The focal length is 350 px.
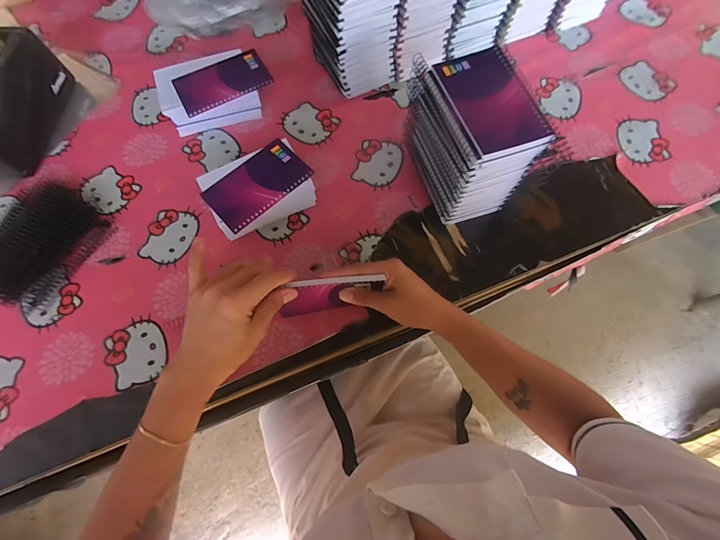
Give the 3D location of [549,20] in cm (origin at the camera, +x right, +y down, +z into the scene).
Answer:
(33.0, -43.4, 60.3)

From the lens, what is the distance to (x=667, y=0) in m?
0.64

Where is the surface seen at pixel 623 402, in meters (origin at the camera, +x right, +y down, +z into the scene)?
(0.986, 0.498, 1.296)

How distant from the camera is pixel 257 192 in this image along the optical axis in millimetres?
445

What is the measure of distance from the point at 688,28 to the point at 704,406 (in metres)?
1.39

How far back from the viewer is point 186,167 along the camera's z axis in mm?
534

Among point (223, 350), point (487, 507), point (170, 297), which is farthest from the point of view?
point (170, 297)

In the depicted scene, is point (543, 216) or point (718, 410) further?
point (718, 410)

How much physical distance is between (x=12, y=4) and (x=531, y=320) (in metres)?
1.65

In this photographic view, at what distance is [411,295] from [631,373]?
4.616 ft

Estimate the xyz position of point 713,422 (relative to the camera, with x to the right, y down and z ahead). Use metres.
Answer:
(1.232, 0.530, 1.206)

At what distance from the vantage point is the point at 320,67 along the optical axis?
0.60 metres

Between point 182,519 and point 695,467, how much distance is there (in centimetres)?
137.7

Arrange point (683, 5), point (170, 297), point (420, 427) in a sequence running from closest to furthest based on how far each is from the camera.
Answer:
point (170, 297), point (420, 427), point (683, 5)

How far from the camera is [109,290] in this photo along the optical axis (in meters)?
0.47

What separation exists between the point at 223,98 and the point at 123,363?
38.2cm

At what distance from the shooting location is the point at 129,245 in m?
0.49

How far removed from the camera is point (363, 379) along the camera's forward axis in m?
0.60

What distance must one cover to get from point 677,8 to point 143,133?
0.97m

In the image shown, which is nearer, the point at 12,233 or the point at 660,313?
the point at 12,233

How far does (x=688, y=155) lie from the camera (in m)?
0.52

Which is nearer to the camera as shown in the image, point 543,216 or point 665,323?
point 543,216

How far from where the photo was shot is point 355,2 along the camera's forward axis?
430 millimetres
